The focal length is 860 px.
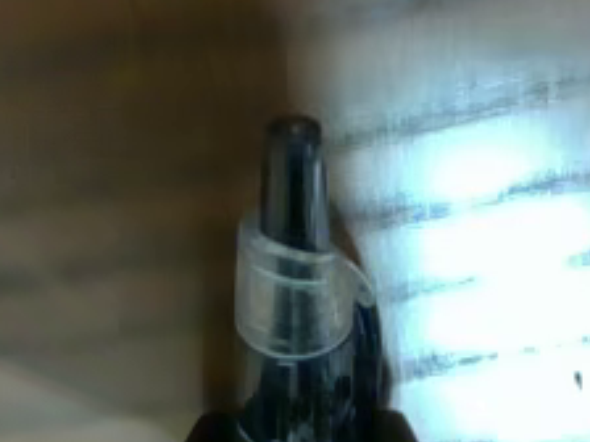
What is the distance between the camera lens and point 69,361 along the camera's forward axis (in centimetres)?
9.1

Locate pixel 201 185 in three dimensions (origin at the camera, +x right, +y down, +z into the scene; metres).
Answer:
(-0.009, -0.003, 0.080)

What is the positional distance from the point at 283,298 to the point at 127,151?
2.0cm

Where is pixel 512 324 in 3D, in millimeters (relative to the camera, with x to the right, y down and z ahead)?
(23, 11, 92)

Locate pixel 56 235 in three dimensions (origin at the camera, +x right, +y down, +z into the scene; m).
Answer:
(-0.023, 0.001, 0.082)

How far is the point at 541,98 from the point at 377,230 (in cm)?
2.0

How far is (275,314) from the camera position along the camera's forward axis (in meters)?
0.08

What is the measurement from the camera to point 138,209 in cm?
8.1

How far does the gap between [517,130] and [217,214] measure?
29 mm

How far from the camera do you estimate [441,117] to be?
77mm

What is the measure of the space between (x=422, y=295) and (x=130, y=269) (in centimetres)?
3.0

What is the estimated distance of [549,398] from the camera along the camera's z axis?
98 millimetres

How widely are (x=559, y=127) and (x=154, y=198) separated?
38 mm

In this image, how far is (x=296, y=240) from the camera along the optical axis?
0.264ft

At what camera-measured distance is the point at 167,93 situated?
0.07 meters

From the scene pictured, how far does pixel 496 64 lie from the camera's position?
0.243 ft

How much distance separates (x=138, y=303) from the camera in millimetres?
87
